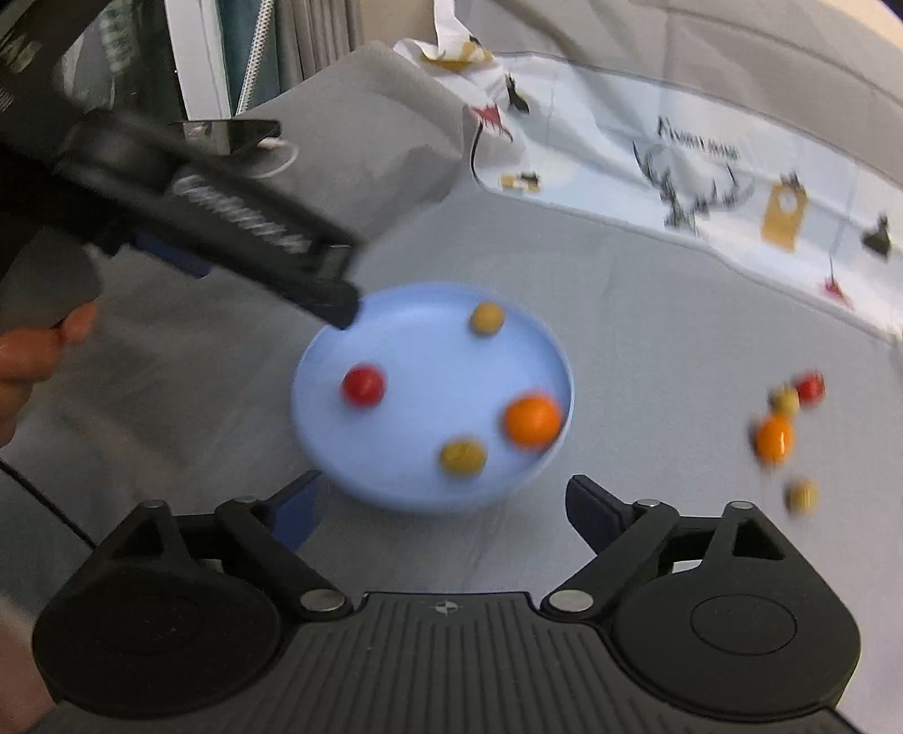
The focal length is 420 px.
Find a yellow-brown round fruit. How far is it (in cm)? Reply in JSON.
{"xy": [487, 319], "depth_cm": 32.6}
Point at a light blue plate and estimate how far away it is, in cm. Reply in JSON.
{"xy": [452, 380], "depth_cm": 30.8}
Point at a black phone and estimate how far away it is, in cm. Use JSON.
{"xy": [214, 136], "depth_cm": 26.9}
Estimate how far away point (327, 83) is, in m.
0.34
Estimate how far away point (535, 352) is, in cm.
31.5
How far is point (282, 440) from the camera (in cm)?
27.8
